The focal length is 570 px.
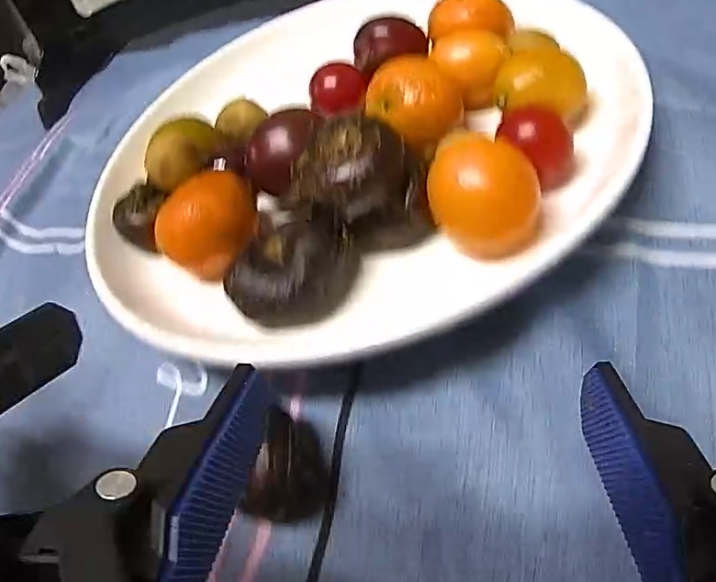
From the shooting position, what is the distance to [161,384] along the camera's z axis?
21.5 cm

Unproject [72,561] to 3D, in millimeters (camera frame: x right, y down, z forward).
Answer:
(-40, 38, 65)

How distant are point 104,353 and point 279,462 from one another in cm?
12.9

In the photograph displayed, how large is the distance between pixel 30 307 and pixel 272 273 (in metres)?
0.185

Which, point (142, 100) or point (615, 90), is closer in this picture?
point (615, 90)

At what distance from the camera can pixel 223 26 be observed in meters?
0.444

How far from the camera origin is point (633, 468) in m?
0.084

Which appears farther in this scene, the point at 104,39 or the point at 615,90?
the point at 104,39

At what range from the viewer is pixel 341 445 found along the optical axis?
17.4 centimetres

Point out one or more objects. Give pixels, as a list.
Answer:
- thin black cable (326, 522)

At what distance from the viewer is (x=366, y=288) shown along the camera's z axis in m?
0.204

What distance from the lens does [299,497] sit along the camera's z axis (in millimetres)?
151

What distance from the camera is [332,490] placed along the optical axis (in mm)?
165

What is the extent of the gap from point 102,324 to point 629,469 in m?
0.234

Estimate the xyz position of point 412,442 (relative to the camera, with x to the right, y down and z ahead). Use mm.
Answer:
(16, 46, 166)

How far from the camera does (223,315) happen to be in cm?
21.4

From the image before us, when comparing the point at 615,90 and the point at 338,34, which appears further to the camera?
the point at 338,34

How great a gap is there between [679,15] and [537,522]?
27.8 cm
